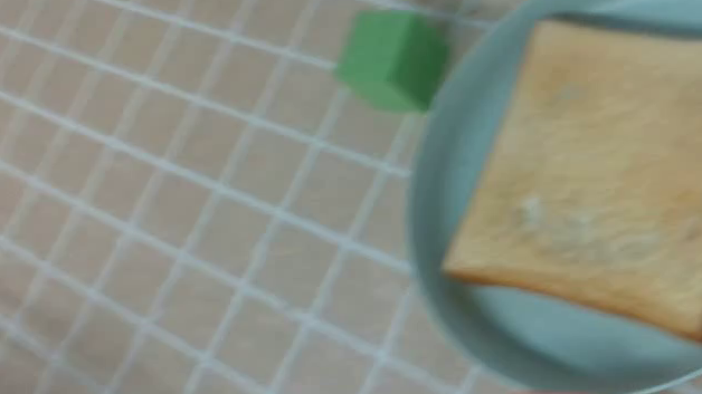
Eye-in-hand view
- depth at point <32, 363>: 60.1 cm.
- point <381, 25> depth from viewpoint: 48.1 cm.
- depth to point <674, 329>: 35.5 cm.
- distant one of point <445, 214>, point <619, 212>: Point <445, 214>.
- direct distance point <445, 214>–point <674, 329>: 12.8 cm.
